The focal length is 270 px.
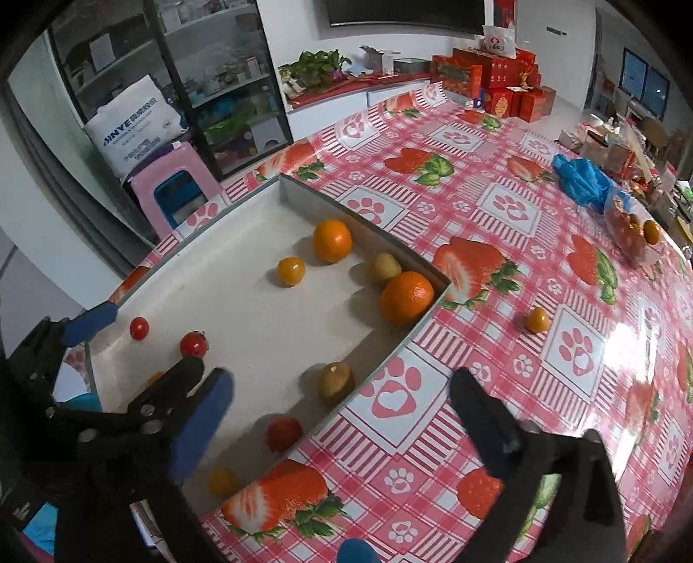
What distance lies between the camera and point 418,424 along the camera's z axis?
0.160 m

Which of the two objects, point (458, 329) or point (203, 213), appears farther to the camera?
point (203, 213)

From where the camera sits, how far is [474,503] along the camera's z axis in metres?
0.123

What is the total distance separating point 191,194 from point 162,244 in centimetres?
114.7

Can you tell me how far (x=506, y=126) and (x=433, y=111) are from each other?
0.150m

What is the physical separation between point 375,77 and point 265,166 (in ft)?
5.445

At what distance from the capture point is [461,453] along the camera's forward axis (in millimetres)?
144

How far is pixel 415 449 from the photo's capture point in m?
0.151

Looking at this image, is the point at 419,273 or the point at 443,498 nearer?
the point at 443,498

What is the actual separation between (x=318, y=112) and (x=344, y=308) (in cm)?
149.6

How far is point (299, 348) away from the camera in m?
0.196

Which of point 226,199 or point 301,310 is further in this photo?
point 226,199

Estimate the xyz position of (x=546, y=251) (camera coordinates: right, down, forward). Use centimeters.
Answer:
(21.7, -4.7, 21.5)

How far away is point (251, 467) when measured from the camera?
0.152 metres

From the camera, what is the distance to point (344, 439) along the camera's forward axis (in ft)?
0.530

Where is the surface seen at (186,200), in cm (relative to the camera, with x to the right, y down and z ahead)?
(-76.9, -48.1, 111.6)

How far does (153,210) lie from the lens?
80.9cm

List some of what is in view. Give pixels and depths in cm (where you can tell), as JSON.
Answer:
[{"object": "kiwi", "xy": [335, 380], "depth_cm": 15.9}, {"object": "small orange fruit", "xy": [291, 271], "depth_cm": 21.3}, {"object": "blue plastic bag", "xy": [581, 177]}, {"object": "shallow grey tray", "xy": [344, 212], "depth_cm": 22.5}]
